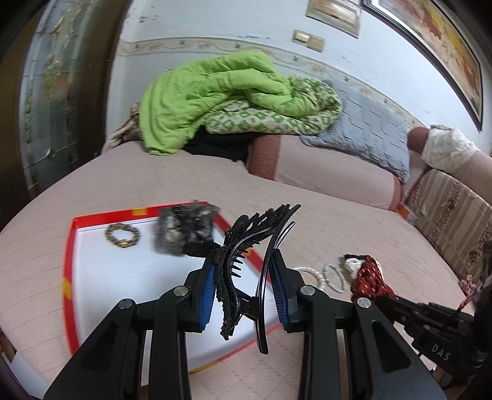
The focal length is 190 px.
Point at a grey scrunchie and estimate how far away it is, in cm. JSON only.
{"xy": [181, 231], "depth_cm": 25.5}
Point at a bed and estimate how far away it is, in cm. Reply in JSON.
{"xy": [172, 182], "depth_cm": 47.5}
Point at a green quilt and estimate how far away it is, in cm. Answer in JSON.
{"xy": [209, 95], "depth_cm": 62.3}
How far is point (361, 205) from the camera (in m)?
0.693
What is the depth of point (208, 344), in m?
0.159
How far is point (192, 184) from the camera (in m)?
0.490
